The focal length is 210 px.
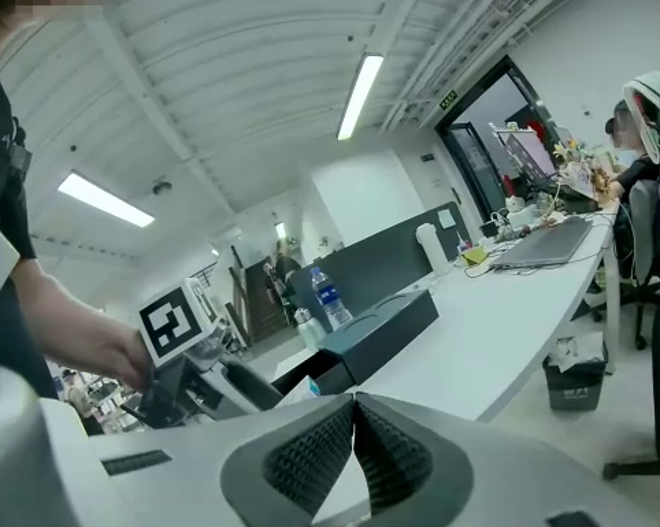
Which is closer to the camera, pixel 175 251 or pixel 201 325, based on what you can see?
pixel 201 325

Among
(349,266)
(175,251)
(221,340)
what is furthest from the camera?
(175,251)

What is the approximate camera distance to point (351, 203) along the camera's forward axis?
289.0 centimetres

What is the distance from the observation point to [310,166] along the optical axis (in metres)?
2.881

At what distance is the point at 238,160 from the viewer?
2606 millimetres

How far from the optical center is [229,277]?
368.1 centimetres

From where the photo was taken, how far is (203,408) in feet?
0.521

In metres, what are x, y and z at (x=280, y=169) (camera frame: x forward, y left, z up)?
(3.236, 0.817, 1.523)

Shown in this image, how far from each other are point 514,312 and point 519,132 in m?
1.456

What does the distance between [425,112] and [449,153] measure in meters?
0.947

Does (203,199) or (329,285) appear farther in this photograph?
(203,199)

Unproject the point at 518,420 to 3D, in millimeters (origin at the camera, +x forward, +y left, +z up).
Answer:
(520, -807, -670)

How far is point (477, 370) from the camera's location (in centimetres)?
20.1

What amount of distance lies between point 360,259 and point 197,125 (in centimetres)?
225.6

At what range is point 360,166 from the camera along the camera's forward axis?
3.007 metres

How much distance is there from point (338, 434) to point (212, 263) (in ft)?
13.520

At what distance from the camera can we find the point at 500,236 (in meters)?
0.756

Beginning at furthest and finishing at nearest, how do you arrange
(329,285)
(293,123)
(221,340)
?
(293,123)
(329,285)
(221,340)

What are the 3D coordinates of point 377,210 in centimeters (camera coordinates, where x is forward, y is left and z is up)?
(294.7, -67.5, 79.0)

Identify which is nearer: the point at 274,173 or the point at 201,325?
the point at 201,325

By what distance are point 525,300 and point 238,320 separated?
400.6 cm

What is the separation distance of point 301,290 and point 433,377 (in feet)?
1.645

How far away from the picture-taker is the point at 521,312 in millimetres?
249
